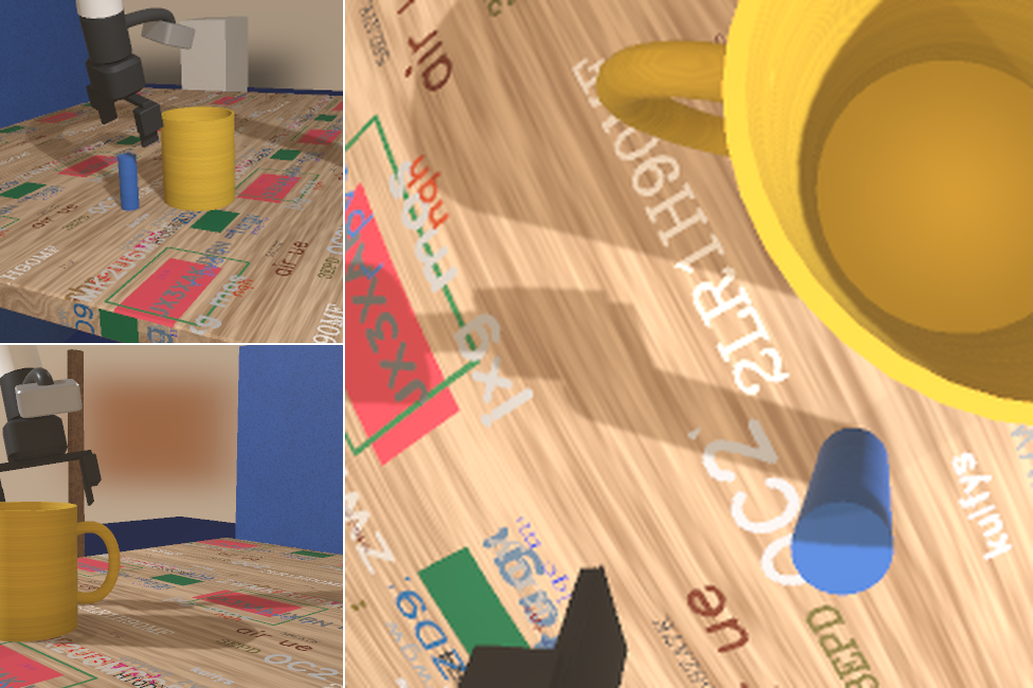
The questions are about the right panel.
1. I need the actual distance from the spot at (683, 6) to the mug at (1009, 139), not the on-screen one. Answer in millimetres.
Around 108 mm, point to point.
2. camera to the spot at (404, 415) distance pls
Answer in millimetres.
About 229 mm from the camera.
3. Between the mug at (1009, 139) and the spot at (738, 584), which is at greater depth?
The spot at (738, 584) is further.
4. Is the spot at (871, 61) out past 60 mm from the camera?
yes
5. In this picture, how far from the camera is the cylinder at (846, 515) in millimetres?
The cylinder at (846, 515) sits about 120 mm away.
